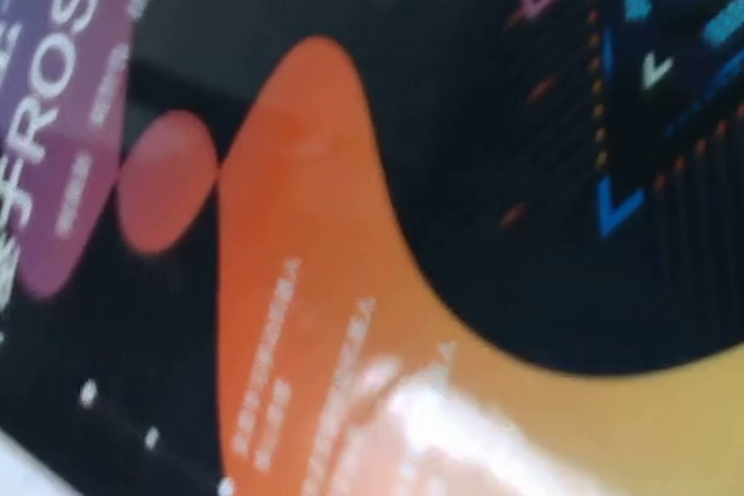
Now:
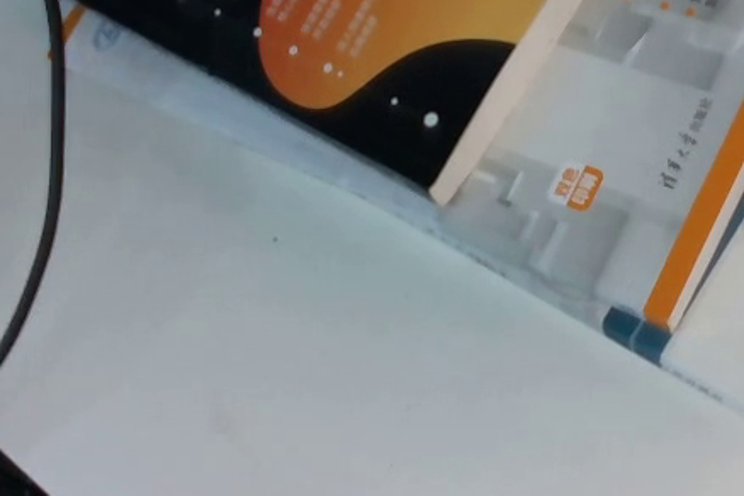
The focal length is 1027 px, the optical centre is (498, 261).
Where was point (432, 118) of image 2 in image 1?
out of view
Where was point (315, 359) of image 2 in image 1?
out of view
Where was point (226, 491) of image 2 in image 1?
out of view
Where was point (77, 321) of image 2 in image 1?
out of view
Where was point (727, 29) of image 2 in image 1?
out of view
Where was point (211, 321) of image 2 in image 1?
out of view
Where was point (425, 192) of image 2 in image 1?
out of view
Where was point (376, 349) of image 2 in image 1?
out of view
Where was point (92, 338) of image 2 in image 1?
out of view
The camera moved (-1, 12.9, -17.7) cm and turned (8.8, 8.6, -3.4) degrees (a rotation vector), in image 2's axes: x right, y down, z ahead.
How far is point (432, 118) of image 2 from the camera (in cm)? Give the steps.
Same point in image 1: out of view, so can't triangulate
Estimated depth: about 31.7 cm
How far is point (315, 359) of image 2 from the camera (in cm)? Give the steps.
Same point in image 1: out of view, so can't triangulate
Estimated depth: about 37.2 cm
